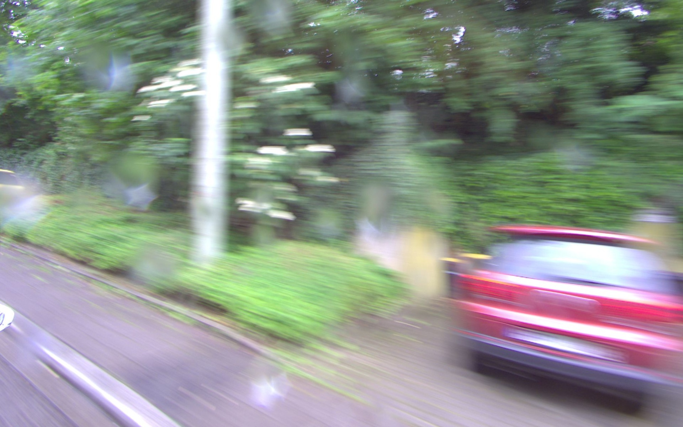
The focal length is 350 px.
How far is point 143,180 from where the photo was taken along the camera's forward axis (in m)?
8.83

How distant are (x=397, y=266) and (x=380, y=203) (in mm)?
1097

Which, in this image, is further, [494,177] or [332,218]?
[494,177]

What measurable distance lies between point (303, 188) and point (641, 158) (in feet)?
22.7

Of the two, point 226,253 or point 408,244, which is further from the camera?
point 408,244

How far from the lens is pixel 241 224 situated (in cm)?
807

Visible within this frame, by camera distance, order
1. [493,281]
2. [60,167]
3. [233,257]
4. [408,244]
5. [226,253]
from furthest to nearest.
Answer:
[60,167] → [408,244] → [226,253] → [233,257] → [493,281]

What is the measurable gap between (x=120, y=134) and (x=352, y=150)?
4.42m

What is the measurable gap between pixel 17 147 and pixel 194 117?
15.9 meters

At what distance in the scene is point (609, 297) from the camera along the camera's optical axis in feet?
9.28

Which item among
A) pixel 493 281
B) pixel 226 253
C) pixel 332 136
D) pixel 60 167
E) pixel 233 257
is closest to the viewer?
pixel 493 281

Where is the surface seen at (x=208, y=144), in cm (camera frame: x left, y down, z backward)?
(176, -98, -459)

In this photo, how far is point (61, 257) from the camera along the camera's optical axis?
6053mm

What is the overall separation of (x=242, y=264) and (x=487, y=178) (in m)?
6.26

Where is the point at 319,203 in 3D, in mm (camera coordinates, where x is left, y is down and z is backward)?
(466, -377, -6930)

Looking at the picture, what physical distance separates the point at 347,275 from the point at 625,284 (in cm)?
281

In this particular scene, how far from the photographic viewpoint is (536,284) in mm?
3097

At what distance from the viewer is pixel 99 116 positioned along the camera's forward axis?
6940 mm

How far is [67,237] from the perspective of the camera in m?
6.07

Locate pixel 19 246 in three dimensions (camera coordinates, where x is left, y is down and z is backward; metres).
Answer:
(6.25, 0.43, -6.77)

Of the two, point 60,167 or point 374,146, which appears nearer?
point 374,146

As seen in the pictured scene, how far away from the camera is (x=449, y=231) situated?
884 centimetres

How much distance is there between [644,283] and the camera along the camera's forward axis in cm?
289
